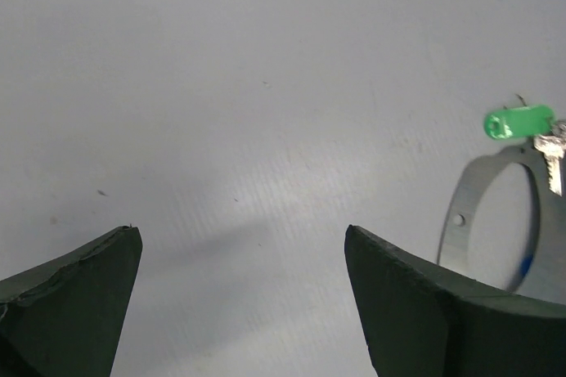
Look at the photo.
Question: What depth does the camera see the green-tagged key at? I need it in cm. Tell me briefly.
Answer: Around 27.4 cm.

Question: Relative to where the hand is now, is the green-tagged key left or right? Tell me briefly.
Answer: The green-tagged key? right.

